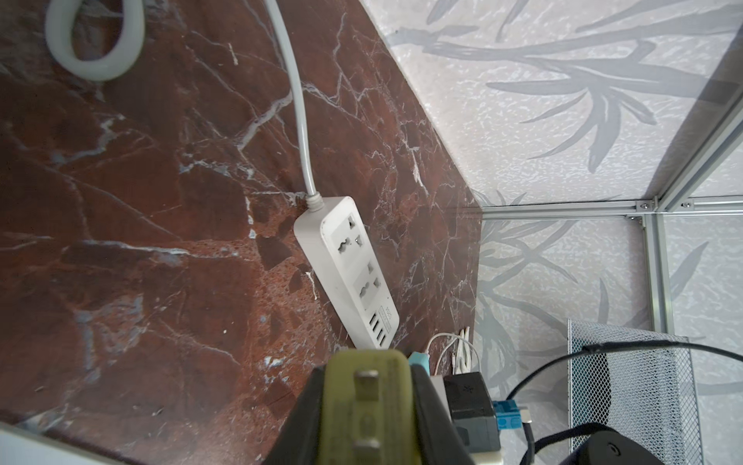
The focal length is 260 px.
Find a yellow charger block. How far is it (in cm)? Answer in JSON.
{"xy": [367, 415], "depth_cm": 7.2}
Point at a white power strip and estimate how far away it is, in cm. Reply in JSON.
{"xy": [329, 229], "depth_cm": 20.4}
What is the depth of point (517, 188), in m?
0.697
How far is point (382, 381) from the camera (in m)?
0.077
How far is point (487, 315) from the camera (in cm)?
76.6
